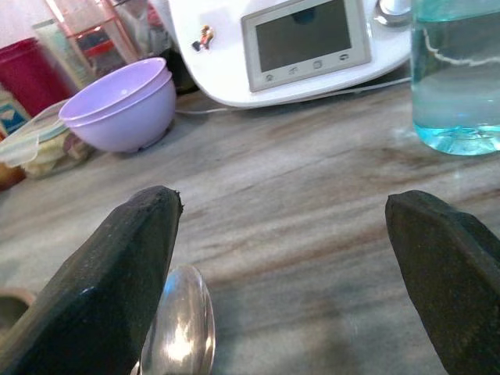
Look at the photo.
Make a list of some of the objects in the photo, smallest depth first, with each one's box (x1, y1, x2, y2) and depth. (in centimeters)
- metal spoon: [140, 266, 216, 375], 14.1 cm
- blue water bottle: [411, 0, 500, 155], 18.1 cm
- white kitchen appliance: [153, 0, 410, 107], 34.0 cm
- purple bowl: [66, 80, 176, 152], 36.4 cm
- clear plastic food container: [0, 100, 93, 177], 39.3 cm
- purple bowl: [59, 58, 172, 127], 44.0 cm

